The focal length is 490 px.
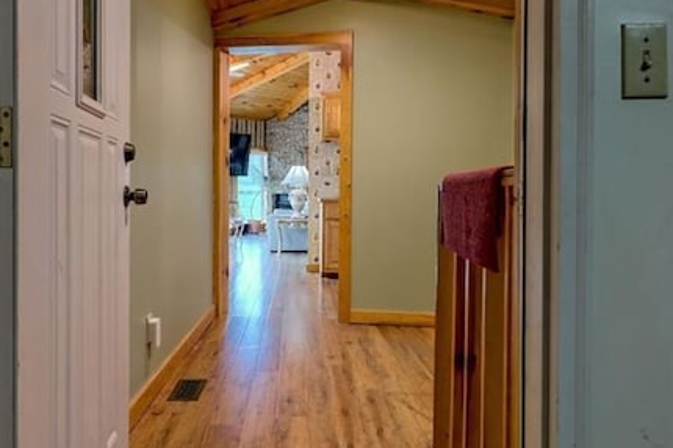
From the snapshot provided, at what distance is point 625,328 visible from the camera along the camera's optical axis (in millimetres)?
692

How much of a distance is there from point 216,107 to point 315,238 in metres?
2.62

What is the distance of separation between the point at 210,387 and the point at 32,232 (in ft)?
5.33

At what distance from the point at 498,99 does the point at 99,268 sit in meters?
3.03

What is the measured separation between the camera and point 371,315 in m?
3.54

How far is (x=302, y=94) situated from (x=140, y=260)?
8.64m

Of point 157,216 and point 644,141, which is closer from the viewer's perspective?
point 644,141

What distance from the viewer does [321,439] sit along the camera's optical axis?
1874 millimetres

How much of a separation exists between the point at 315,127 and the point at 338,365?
3834mm

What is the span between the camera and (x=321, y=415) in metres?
2.07

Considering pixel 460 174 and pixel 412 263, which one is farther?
pixel 412 263

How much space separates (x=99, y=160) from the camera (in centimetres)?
125

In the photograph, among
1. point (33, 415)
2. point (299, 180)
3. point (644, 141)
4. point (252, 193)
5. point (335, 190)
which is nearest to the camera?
point (644, 141)

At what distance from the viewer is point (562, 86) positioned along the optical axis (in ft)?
2.22

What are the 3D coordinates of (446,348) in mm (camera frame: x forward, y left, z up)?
(1324, -290, -327)

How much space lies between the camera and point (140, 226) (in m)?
2.04

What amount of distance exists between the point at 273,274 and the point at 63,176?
4.41 m

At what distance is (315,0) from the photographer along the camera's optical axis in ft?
11.2

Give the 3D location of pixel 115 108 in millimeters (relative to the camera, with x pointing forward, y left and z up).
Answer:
(1387, 653, 340)

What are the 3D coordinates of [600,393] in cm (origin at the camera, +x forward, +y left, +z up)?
(70, -36, -23)

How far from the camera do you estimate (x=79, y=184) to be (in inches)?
44.1

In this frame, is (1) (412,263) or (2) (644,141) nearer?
(2) (644,141)

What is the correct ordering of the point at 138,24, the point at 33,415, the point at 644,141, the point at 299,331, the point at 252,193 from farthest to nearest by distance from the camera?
the point at 252,193 > the point at 299,331 > the point at 138,24 > the point at 33,415 > the point at 644,141
